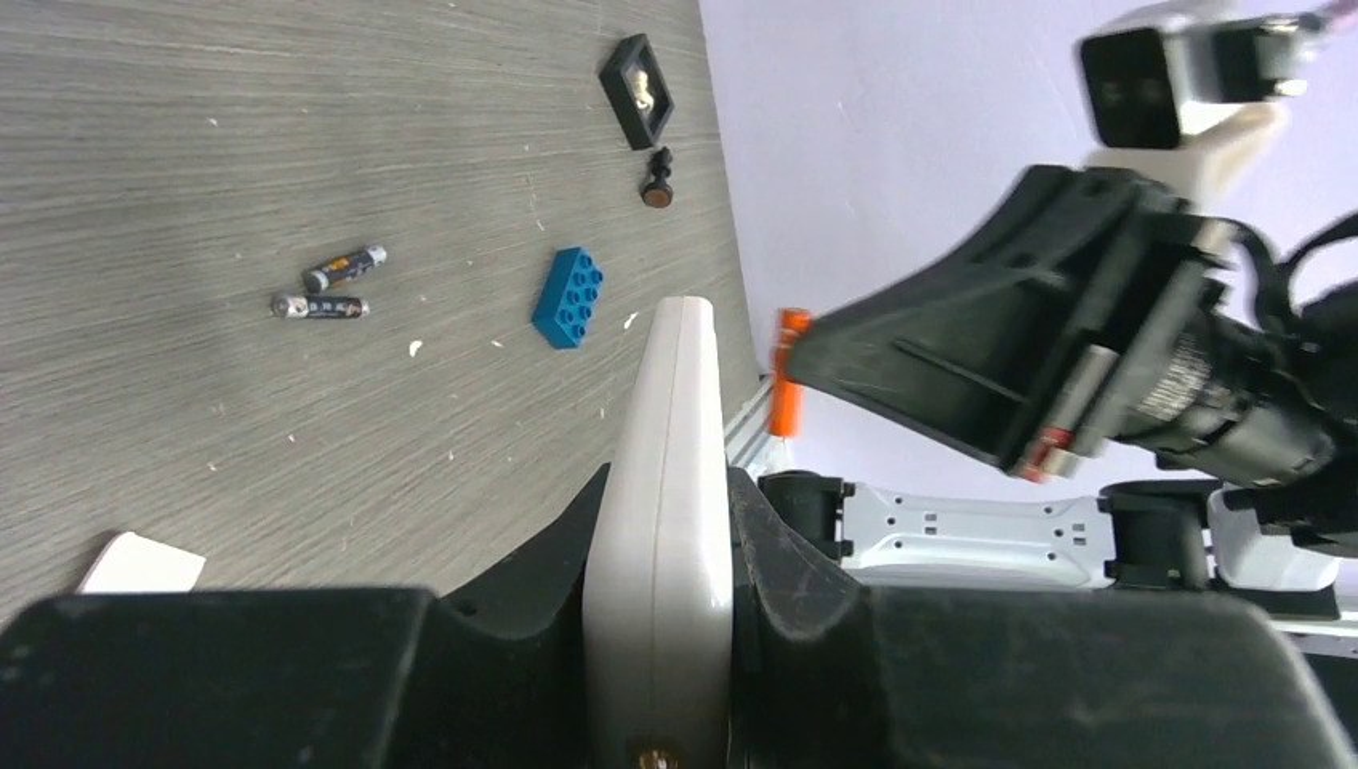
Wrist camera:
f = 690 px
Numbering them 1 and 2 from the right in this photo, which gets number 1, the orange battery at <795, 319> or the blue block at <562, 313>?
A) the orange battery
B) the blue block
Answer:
A
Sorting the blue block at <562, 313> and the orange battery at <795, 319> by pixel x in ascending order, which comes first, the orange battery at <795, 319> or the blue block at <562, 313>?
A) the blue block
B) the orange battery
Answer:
A
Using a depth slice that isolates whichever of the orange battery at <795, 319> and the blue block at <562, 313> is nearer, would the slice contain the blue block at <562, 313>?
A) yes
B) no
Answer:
B
